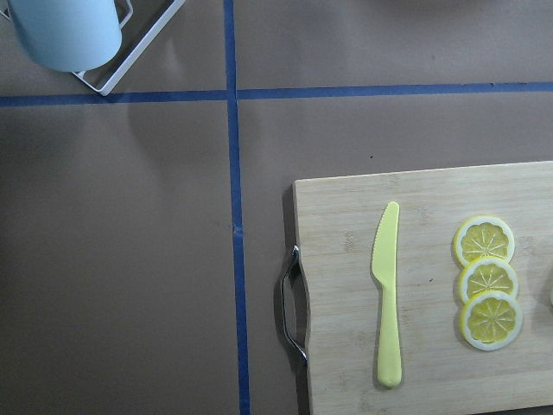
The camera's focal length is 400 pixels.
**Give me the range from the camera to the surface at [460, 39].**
The distance between the lens and the surface at [460, 39] is 410 mm.

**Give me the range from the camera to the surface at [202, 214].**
The distance between the lens and the surface at [202, 214] is 386 mm.

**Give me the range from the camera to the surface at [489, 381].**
The distance between the lens and the surface at [489, 381] is 386 mm.

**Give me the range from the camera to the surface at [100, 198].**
The distance between the lens and the surface at [100, 198] is 380 mm.

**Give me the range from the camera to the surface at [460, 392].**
The distance between the lens and the surface at [460, 392] is 383 mm.

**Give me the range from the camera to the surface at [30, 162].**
The distance between the lens and the surface at [30, 162] is 377 mm.

